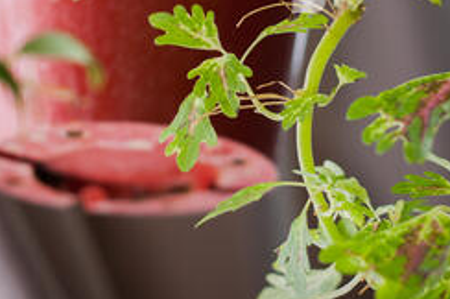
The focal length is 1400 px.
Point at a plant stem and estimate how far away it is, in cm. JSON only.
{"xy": [312, 89], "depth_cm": 54.1}
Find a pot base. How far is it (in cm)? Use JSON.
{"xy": [117, 170], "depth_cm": 64.4}
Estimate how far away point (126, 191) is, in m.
0.66
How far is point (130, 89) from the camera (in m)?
0.59
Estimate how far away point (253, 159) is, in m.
0.62
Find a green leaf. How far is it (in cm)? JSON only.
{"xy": [415, 111], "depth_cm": 47.9}
